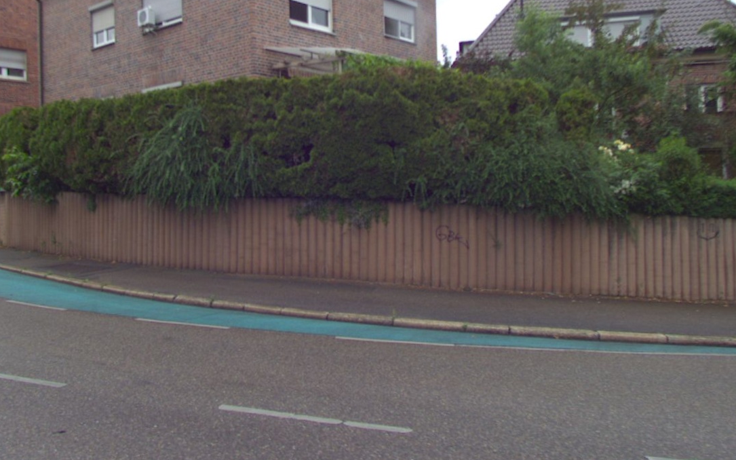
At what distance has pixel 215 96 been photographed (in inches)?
529

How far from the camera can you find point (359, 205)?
1344 centimetres

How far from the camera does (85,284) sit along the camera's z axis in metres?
12.7

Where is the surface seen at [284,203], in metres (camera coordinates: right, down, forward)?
(-1.72, -0.53, 13.77)

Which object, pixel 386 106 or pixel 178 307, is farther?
pixel 386 106

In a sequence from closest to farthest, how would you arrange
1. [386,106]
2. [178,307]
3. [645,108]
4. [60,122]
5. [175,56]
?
[178,307] < [386,106] < [60,122] < [175,56] < [645,108]

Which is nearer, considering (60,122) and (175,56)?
(60,122)

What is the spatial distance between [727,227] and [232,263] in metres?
9.67

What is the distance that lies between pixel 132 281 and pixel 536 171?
8070 mm

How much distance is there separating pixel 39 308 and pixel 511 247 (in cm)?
848

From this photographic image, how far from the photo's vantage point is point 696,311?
478 inches

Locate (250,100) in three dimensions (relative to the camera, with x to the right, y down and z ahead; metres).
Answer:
(-2.37, -2.54, 13.39)

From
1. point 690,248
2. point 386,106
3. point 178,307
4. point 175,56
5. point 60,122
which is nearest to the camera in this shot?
point 178,307

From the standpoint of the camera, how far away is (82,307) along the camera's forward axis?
10.5 metres

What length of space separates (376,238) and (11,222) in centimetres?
1153

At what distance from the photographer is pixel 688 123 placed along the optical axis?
21.9m

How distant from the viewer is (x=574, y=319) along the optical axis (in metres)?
10.6

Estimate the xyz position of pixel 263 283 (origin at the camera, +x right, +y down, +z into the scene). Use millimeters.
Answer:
(-2100, 1031, 13426)

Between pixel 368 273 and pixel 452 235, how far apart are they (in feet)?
5.86

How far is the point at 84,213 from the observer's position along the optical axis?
52.8 feet

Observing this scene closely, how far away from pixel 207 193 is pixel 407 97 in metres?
4.54

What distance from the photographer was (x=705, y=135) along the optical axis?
22.2m

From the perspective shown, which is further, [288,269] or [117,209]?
[117,209]
